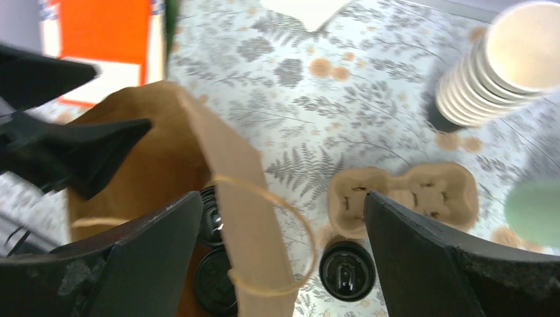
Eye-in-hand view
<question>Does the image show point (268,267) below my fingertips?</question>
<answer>yes</answer>
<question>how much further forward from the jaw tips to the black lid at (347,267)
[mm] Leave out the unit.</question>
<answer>77</answer>
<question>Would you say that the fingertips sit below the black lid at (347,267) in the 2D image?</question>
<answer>no</answer>
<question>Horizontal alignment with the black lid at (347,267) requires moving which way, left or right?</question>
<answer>right</answer>
